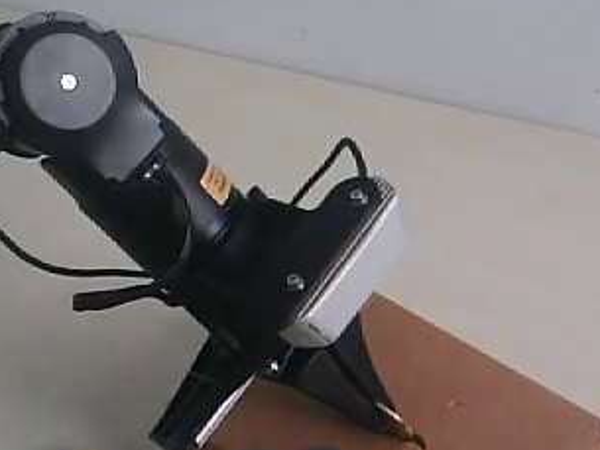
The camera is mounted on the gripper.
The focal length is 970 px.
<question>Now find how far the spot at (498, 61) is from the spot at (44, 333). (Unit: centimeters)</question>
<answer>Around 41.1 cm.</answer>
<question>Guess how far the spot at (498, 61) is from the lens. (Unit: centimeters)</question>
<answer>Looks like 78.4 cm.</answer>
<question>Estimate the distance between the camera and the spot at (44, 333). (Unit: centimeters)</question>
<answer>Approximately 68.9 cm.</answer>
